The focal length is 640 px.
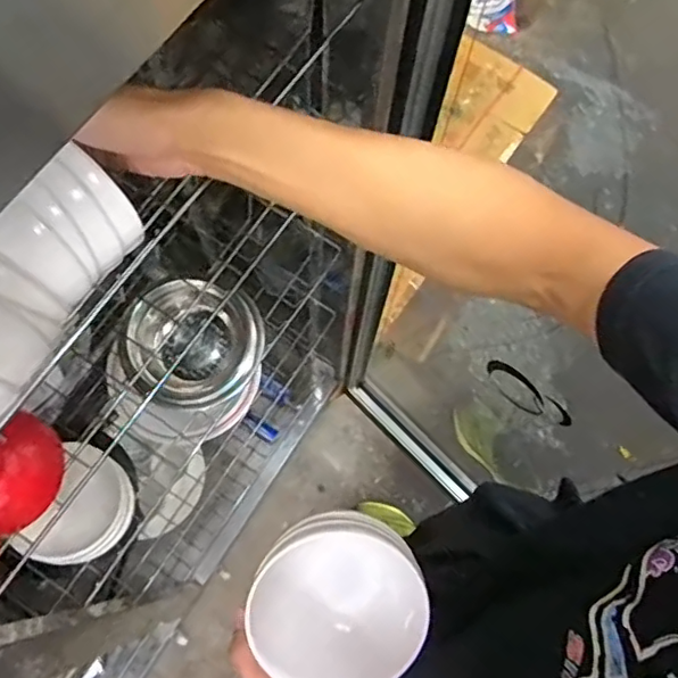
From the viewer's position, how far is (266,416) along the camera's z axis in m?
1.334

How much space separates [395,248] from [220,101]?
13.4 centimetres

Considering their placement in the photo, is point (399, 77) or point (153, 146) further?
point (399, 77)

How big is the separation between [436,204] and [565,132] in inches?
65.42

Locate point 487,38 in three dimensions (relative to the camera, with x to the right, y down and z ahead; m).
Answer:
(0.444, -0.900, 1.913)

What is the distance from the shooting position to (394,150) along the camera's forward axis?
0.377 m

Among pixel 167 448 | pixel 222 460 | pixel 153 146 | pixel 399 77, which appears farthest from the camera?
pixel 222 460

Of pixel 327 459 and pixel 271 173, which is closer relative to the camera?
pixel 271 173

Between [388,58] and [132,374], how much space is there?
0.461 m

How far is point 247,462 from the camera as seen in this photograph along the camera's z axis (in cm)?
133.9

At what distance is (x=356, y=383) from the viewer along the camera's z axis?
1.410 meters

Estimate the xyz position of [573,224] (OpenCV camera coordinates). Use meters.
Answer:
(0.140, -0.068, 0.382)

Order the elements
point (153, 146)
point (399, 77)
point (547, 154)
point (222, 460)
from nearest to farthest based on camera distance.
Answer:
point (153, 146) → point (399, 77) → point (222, 460) → point (547, 154)

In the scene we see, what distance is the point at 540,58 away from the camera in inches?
76.28

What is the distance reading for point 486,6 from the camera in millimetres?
1844

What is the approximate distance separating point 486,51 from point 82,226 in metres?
1.714

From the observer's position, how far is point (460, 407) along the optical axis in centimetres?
160.5

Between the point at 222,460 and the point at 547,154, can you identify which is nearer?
the point at 222,460

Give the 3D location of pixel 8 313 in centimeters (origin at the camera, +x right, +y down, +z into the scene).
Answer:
(-17.3, -1.3, 33.6)

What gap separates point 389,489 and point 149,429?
73.3cm

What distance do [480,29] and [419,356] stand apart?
1.038m

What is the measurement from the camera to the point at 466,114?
1.892m

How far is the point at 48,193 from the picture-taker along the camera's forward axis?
1.122ft
